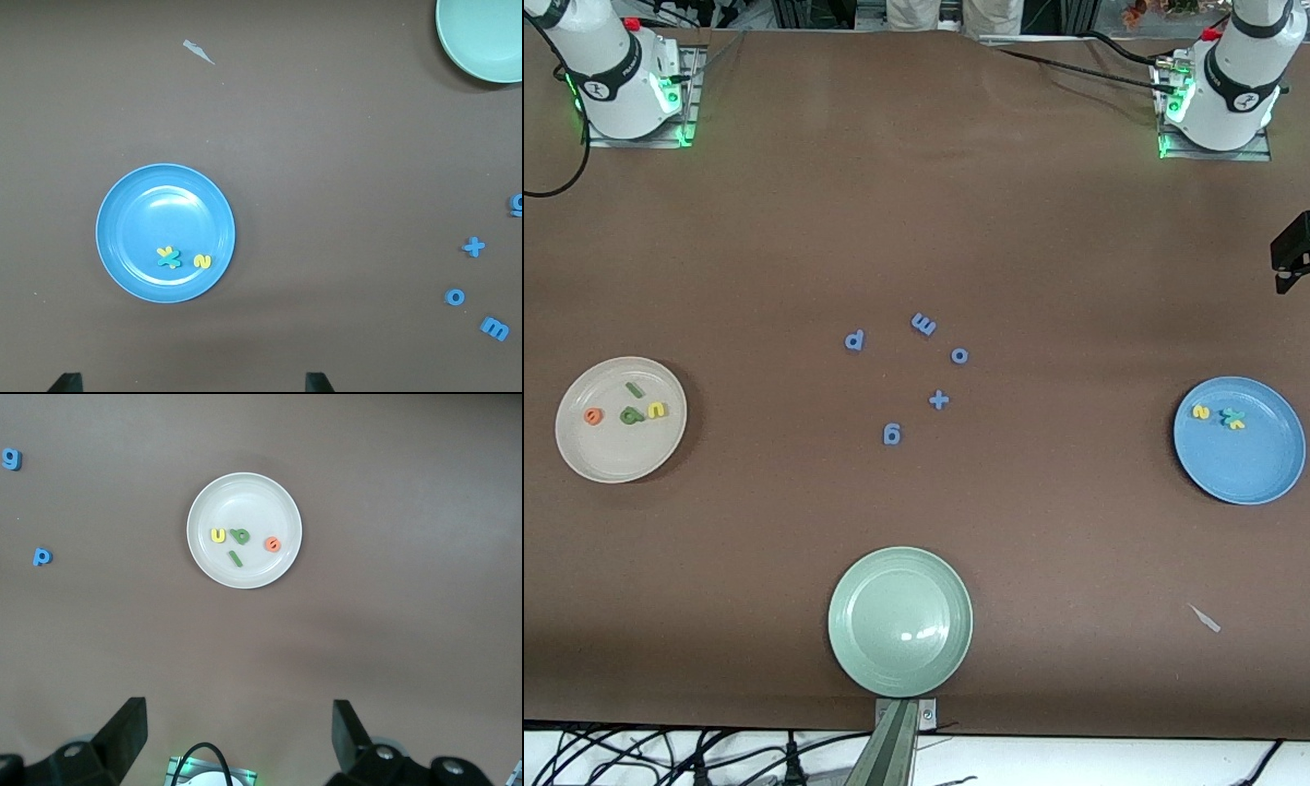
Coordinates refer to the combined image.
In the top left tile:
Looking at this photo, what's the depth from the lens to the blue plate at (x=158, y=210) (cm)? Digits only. 54.8
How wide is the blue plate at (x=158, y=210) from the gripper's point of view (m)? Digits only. 0.197
